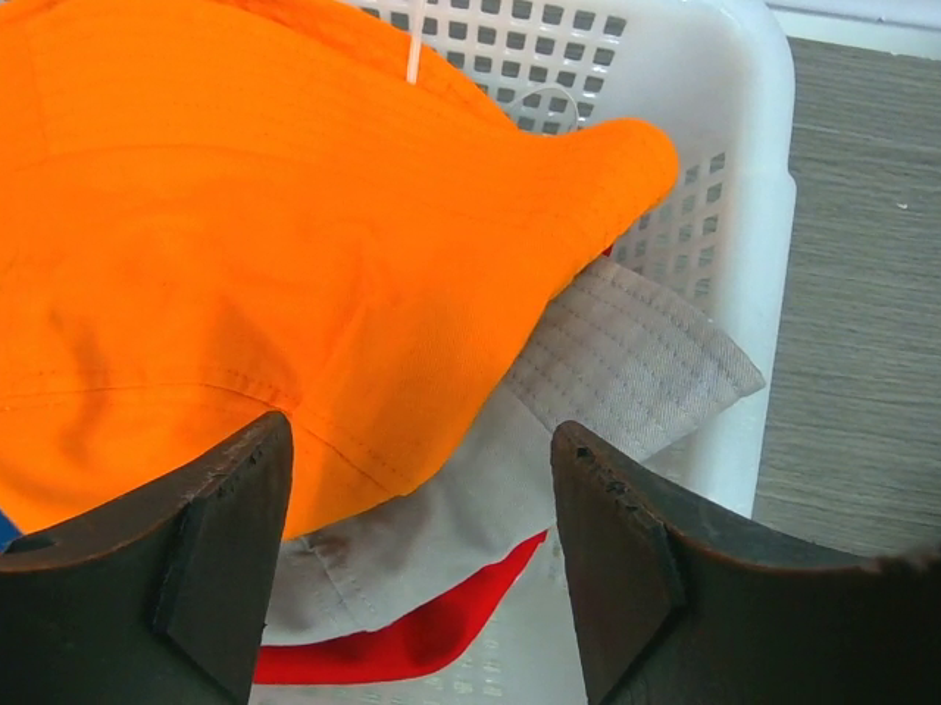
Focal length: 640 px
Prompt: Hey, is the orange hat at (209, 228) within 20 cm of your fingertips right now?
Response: yes

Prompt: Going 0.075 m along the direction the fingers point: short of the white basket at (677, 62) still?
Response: yes

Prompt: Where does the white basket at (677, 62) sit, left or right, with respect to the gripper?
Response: For the white basket at (677, 62), it's right.

